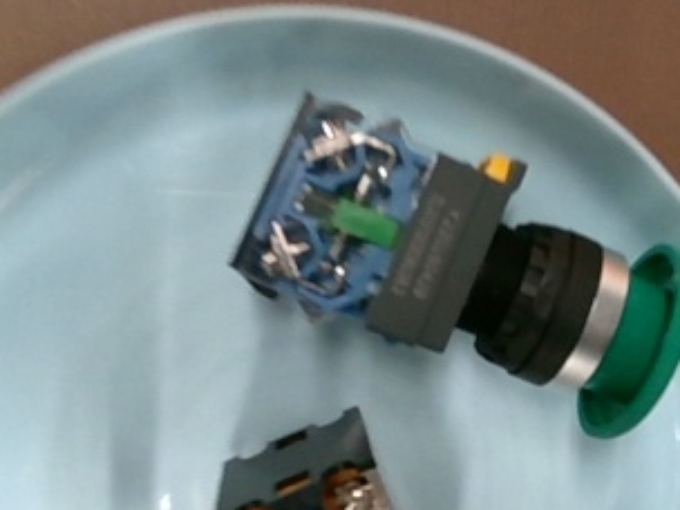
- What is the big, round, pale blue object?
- Plate
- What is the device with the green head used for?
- Switching an electrical circuit
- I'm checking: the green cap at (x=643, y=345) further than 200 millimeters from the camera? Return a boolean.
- false
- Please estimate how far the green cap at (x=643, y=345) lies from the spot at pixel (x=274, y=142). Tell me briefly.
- About 79 millimeters, straight-line.
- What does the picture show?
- A push-button switch with a green head lies on a light blue plate, with part of another dark electrical component at the bottom edge and a brown surface behind.
